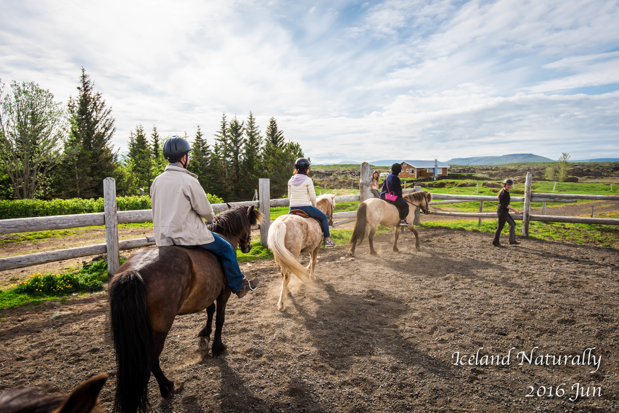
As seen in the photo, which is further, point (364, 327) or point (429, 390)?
point (364, 327)

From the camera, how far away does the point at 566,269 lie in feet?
21.9

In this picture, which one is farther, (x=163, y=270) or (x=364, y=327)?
(x=364, y=327)

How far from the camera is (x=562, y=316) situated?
4.40 metres

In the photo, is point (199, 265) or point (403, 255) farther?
point (403, 255)

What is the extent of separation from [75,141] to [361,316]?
3208 cm

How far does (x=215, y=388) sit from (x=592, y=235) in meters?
12.8

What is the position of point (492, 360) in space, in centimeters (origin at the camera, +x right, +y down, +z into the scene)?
(221, 186, 341)

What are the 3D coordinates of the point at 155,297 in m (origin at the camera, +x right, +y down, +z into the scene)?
(-1.37, 0.82, 2.52)

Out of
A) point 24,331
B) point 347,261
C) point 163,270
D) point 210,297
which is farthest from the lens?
point 347,261

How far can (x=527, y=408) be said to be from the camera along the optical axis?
8.80 ft

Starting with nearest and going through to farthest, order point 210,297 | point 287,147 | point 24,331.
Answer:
point 210,297, point 24,331, point 287,147

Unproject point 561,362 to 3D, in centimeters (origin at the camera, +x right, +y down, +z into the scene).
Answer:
(297, 184, 334)

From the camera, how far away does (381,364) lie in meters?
3.33

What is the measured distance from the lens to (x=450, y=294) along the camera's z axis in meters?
5.38

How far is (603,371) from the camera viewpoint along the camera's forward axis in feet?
10.3

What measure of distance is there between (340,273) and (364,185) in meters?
4.93

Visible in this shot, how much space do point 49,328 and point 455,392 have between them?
18.3 ft

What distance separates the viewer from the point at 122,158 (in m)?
43.6

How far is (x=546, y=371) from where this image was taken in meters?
3.18

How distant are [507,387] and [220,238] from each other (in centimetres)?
358

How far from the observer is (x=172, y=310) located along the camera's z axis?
8.72 ft

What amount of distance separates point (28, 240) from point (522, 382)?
47.5ft
